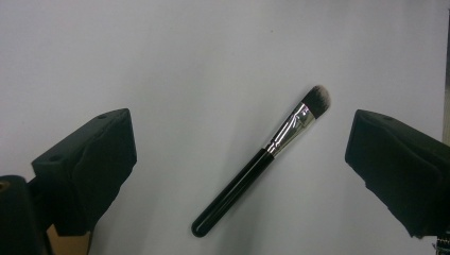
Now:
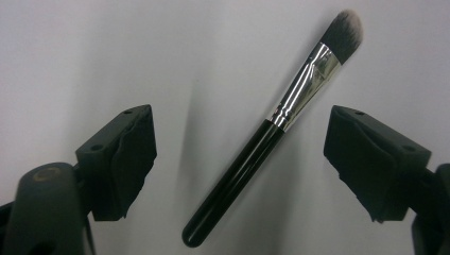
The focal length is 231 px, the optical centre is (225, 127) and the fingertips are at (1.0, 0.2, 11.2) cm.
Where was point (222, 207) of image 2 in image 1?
[223, 207]
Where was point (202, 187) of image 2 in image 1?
[205, 194]
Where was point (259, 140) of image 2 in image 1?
[255, 162]
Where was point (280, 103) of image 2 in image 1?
[273, 138]
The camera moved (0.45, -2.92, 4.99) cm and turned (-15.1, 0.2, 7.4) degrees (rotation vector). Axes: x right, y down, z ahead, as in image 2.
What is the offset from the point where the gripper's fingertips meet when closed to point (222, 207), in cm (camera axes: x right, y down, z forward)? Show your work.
Same point in image 1: (223, 207)
Lens distortion: small
Without the rotation = (223, 207) rotated by (15.1, -0.2, -7.4) degrees = (228, 143)
Parallax in y = 143 − 207 = -64 px
Pixels from centre = 143 − 127 = 16 px
Depth = (focal length × move down − pixels from centre × move ahead) / parallax = (231 × (-2.92) − 16 × 4.99) / (-64) = (-674.52 − 79.84) / (-64) = -754.36 / (-64) = 11.8 cm
Right of the camera = (x − centre x) × depth / focal length = (222 − 225) × 11.8 / 231 = -0.2 cm
Down from the camera = (y − centre y) × depth / focal length = (207 − 127) × 11.8 / 231 = 4.1 cm
Offset = (right, down, depth) − fingertips = (-0.2, 4.1, 11.8) − (1.0, 0.2, 11.2) = (-1.2, 3.9, 0.6) cm
Between the fingers? no
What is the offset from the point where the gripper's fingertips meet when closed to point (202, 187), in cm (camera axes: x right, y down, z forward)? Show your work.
Same point in image 1: (205, 194)
Lens distortion: small
Without the rotation = (205, 194) rotated by (15.1, -0.2, -7.4) degrees = (210, 133)
Parallax in y = 133 − 187 = -54 px
Pixels from centre = 133 − 127 = 6 px
Depth = (focal length × move down − pixels from centre × move ahead) / parallax = (231 × (-2.92) − 6 × 4.99) / (-54) = (-674.52 − 29.94) / (-54) = -704.46 / (-54) = 13.0 cm
Right of the camera = (x − centre x) × depth / focal length = (202 − 225) × 13.0 / 231 = -1.3 cm
Down from the camera = (y − centre y) × depth / focal length = (187 − 127) × 13.0 / 231 = 3.4 cm
Offset = (right, down, depth) − fingertips = (-1.3, 3.4, 13.0) − (1.0, 0.2, 11.2) = (-2.3, 3.2, 1.8) cm
Between the fingers? no
